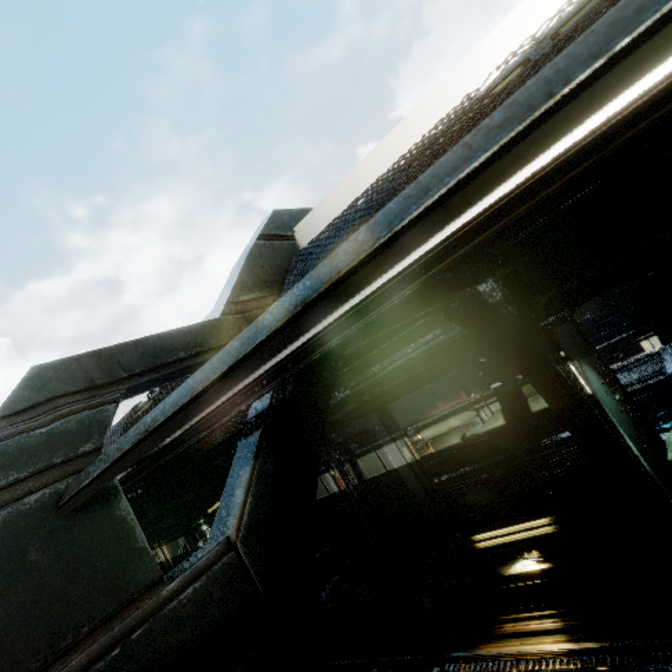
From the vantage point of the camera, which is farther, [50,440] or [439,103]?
[439,103]

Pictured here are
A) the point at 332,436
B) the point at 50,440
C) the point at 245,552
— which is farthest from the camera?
the point at 332,436

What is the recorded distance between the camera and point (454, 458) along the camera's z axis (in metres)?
8.70

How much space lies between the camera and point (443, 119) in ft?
7.01

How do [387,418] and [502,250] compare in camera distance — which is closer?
[502,250]

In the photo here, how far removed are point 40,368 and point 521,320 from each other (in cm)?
544

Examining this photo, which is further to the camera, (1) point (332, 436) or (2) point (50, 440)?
(1) point (332, 436)

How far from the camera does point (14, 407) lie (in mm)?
1300

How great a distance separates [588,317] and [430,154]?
58.8 ft

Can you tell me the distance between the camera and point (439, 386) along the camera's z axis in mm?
8470

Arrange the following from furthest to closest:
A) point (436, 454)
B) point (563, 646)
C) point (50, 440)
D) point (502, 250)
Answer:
point (436, 454) > point (563, 646) > point (502, 250) > point (50, 440)

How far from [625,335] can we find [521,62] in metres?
17.8

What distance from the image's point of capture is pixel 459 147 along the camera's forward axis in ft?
1.71

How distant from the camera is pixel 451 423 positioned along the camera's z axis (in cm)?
850

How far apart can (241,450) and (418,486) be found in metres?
7.90

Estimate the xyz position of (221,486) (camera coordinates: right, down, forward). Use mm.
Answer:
(-2861, 3696, 10904)

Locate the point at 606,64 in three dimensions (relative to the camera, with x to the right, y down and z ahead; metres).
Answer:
(0.24, -0.24, 0.40)

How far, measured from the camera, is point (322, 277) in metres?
0.64

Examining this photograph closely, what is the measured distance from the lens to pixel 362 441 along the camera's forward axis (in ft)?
31.8

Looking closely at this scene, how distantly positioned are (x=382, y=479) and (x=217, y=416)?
841 centimetres

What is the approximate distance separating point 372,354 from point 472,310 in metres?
2.47

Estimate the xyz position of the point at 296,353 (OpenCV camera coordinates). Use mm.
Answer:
(-123, 50, 1324)

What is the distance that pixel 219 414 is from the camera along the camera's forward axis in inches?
68.2
